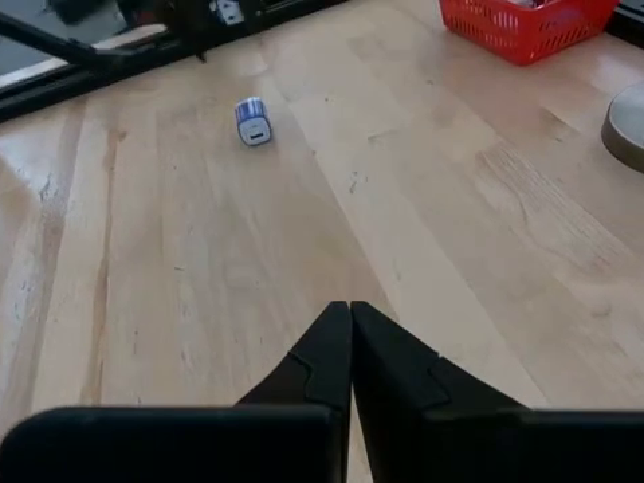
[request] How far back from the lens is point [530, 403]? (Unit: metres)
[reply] 0.214 m
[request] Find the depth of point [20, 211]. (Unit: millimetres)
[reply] 418 mm
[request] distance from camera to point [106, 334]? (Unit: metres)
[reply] 0.293 m
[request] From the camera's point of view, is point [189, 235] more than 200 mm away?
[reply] Yes
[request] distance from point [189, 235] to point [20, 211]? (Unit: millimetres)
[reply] 208 mm
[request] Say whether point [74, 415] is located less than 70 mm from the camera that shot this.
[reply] Yes
